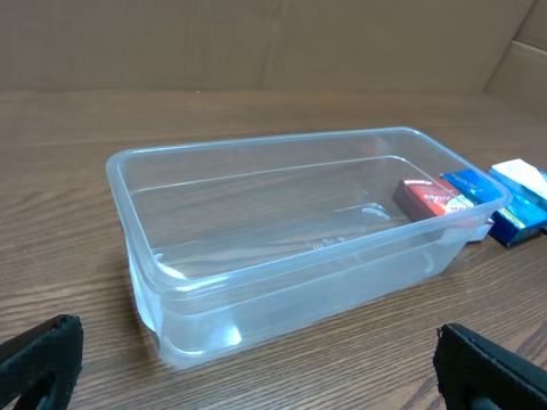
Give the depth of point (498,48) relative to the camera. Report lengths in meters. Around 0.901 meters.
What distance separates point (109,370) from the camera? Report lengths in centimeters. It's about 23.3 centimeters away.
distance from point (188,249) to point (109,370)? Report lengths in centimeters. About 12.2 centimeters, straight-line.
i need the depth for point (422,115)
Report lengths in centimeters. Roughly 74.6 centimeters.
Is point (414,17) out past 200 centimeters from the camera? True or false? false
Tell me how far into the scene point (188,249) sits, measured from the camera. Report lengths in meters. It's roughly 0.331 meters from the lens.
